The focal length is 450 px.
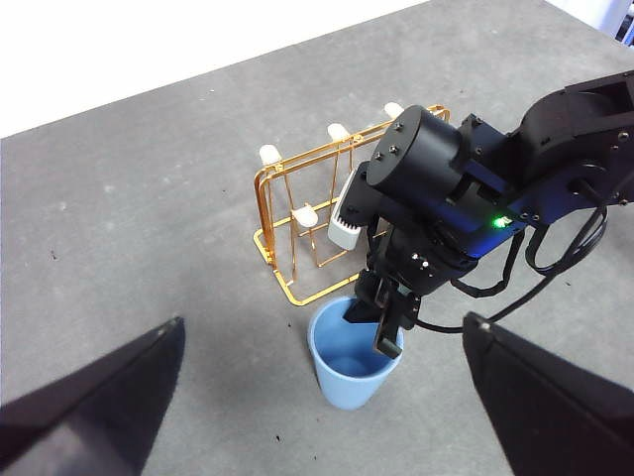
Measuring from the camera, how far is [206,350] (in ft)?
1.68

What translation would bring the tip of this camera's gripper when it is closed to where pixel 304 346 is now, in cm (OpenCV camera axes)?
(-2.3, 9.6, 38.1)

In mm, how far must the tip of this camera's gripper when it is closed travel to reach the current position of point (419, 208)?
182

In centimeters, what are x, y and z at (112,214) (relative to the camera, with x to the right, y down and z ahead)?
(-29.6, -3.4, 63.0)

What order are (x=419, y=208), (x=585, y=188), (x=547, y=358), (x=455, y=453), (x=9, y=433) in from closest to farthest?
(x=9, y=433) < (x=547, y=358) < (x=585, y=188) < (x=419, y=208) < (x=455, y=453)

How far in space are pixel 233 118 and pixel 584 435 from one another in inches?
28.99

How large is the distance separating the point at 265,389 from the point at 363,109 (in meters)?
0.49

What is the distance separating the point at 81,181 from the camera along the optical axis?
0.67m

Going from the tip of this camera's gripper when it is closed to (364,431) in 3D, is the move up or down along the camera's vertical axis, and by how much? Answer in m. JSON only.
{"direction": "down", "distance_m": 0.169}

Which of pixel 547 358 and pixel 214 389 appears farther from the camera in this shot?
pixel 214 389

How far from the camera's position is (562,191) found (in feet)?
0.86

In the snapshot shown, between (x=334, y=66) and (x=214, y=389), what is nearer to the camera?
(x=214, y=389)

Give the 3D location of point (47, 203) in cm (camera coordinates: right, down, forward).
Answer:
(-39.4, -5.0, 64.3)

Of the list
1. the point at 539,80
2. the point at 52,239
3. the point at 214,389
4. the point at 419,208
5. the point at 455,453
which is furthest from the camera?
the point at 539,80

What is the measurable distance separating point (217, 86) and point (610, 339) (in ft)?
2.31

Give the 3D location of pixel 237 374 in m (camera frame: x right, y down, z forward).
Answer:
(-0.096, 0.149, 0.495)

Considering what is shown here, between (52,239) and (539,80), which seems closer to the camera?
(52,239)

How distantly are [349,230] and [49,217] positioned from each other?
48.6cm

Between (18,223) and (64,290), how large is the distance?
5.75 inches

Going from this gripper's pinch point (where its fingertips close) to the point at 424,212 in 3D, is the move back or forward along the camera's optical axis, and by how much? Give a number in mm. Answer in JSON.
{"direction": "forward", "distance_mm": 167}

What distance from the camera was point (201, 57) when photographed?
0.80m

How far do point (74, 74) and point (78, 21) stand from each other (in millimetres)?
86

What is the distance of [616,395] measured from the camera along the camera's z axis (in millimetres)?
85

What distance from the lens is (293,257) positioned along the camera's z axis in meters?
0.56

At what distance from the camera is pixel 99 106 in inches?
30.06

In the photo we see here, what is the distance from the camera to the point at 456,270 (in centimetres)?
32.7

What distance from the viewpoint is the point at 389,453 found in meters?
0.45
